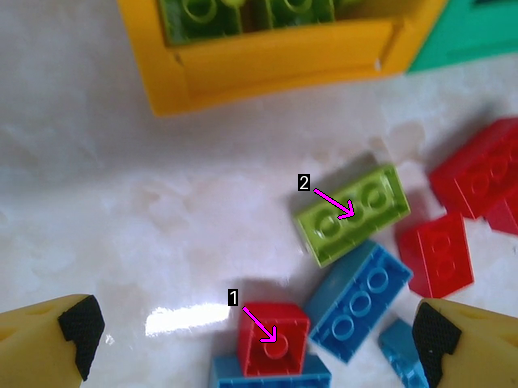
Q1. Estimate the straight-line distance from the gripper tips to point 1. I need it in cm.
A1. About 8 centimetres.

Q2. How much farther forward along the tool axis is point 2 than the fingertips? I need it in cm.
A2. About 9 centimetres.

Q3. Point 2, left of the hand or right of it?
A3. Right.

